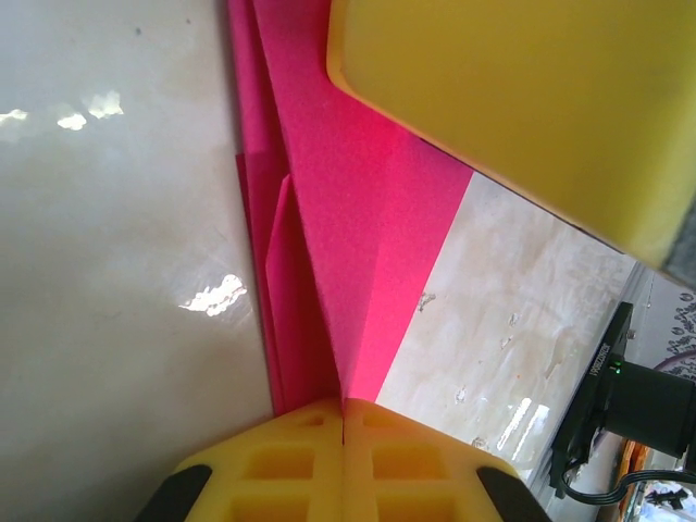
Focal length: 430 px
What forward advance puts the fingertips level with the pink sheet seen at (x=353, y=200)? About 9 mm.
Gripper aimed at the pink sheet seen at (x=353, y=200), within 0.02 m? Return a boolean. False
